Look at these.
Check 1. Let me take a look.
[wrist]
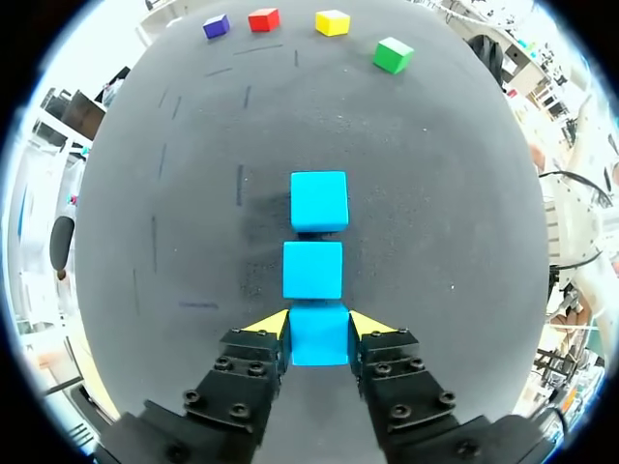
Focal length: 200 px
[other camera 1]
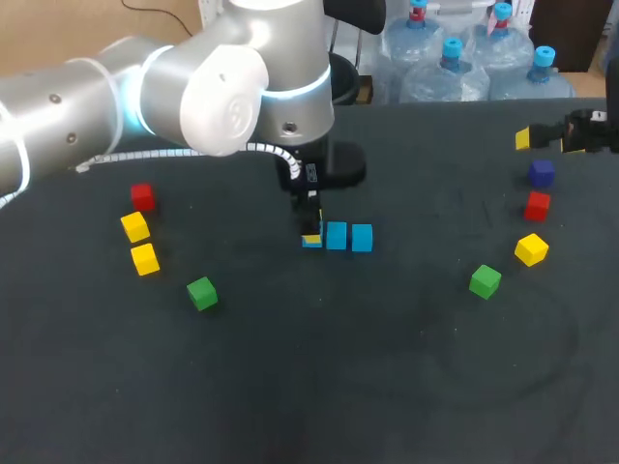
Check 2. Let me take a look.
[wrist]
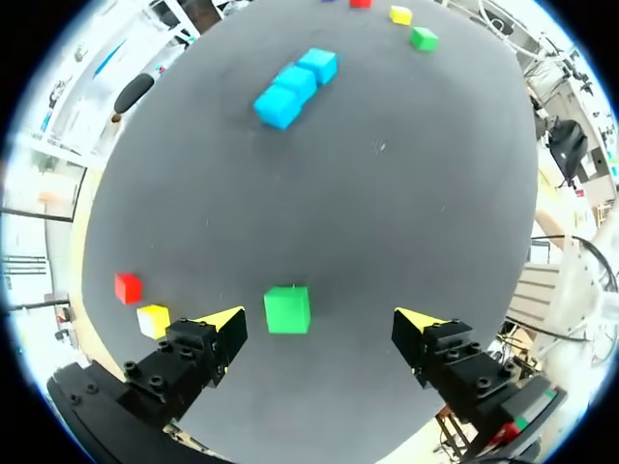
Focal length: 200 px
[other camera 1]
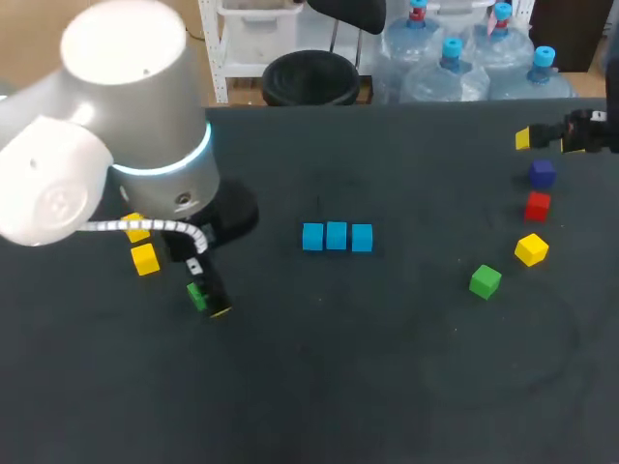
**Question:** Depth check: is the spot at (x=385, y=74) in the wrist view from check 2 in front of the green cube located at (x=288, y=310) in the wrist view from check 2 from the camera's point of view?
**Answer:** no

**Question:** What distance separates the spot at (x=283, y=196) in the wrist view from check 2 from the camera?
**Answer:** 17.5cm or so.

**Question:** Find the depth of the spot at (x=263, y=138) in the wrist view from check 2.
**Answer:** The spot at (x=263, y=138) in the wrist view from check 2 sits about 18.1cm away.

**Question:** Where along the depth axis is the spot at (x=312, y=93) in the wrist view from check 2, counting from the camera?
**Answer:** Roughly 18.0cm.

